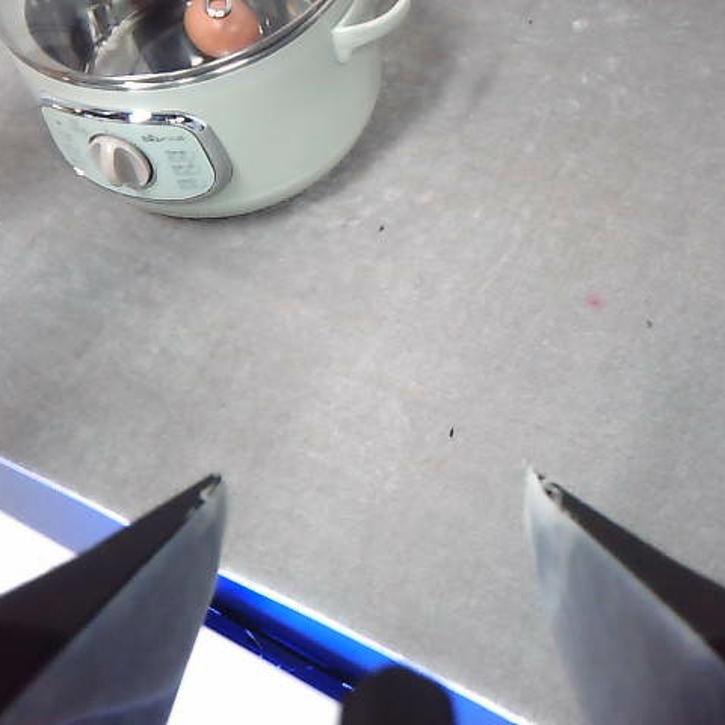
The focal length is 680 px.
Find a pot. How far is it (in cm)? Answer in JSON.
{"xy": [218, 127], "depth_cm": 40.5}
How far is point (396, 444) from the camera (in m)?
0.417
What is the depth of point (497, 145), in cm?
51.1
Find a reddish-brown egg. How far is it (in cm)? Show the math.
Location: (222, 24)
Edge pixels: (186, 29), (262, 29)
Size in the image = 262 - 186 = 76 px
Physical size: about 5.2 cm
Depth = focal length * physical size / size in the image = 680 * 5.2 / 76 = 46.5 cm
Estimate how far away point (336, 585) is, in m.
0.383
